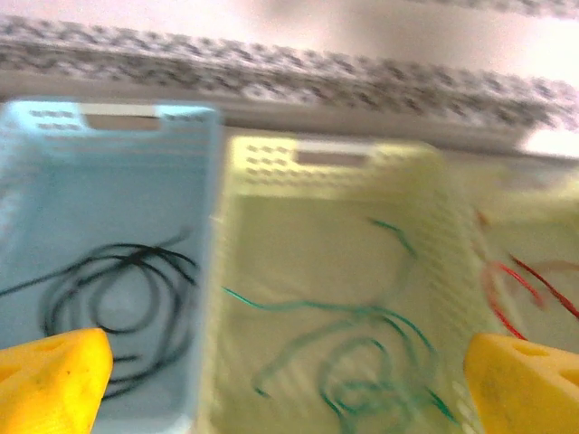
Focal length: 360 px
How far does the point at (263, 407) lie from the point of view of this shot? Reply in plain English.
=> The point at (263, 407) lies at roughly 283 millimetres from the camera.
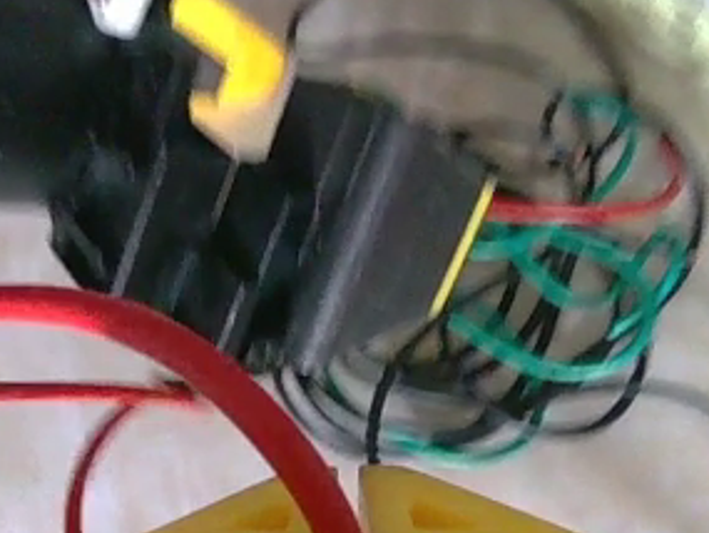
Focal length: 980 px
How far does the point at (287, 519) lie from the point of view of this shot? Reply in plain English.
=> The point at (287, 519) lies at roughly 83 millimetres from the camera.
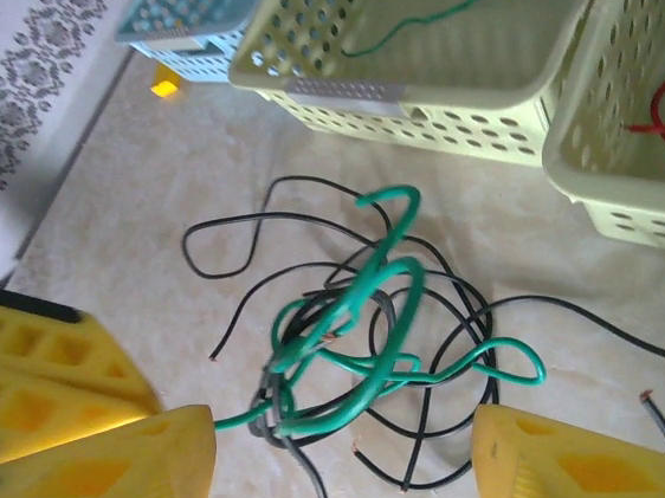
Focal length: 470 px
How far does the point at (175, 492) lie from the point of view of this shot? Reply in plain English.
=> The point at (175, 492) lies at roughly 73 millimetres from the camera.
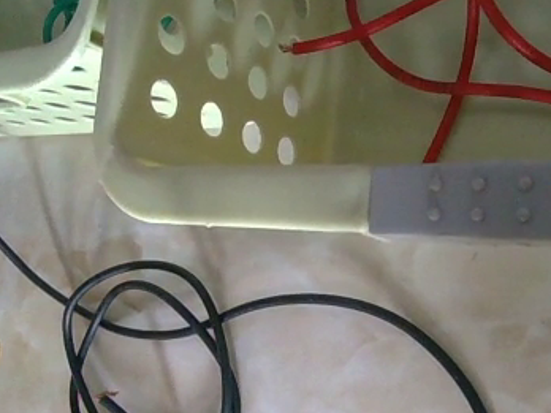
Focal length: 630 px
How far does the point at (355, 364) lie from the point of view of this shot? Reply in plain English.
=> The point at (355, 364) lies at roughly 181 millimetres from the camera.
